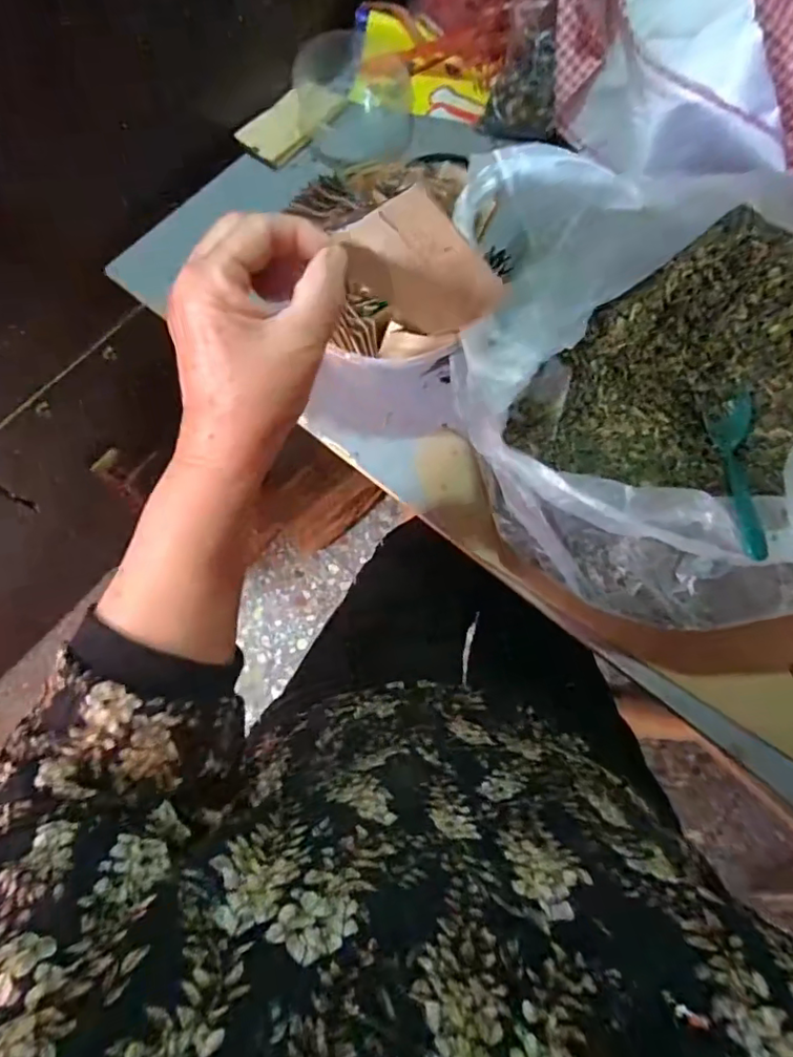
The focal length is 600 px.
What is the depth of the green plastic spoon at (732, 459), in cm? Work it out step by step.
Edges: (741, 390), (755, 560)
Actual size across the line of sight ≈ 11.2 cm
Apparent size = √((755 − 741)² + (560 − 390)²) = 171 px
Distance = focal length × actual size ÷ apparent size = 600 × 11.2 ÷ 171 = 39.3 cm
